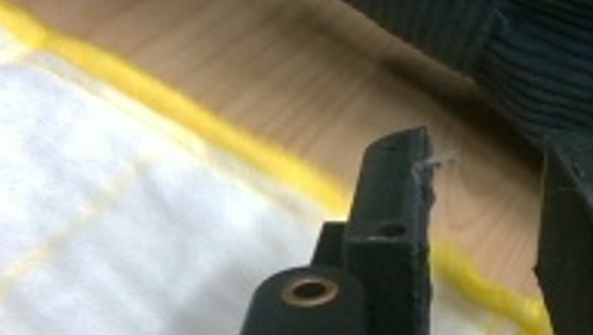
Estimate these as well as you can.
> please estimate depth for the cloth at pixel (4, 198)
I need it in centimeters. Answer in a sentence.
The distance from the camera to the cloth at pixel (4, 198) is 16.3 centimeters.
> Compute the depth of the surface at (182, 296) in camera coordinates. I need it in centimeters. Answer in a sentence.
The surface at (182, 296) is at a depth of 15.5 centimeters.
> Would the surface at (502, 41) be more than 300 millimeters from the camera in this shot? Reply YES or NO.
NO
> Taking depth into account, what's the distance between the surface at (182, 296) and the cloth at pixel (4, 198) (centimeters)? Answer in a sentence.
A string stretched from the surface at (182, 296) to the cloth at pixel (4, 198) would measure 4.5 centimeters.
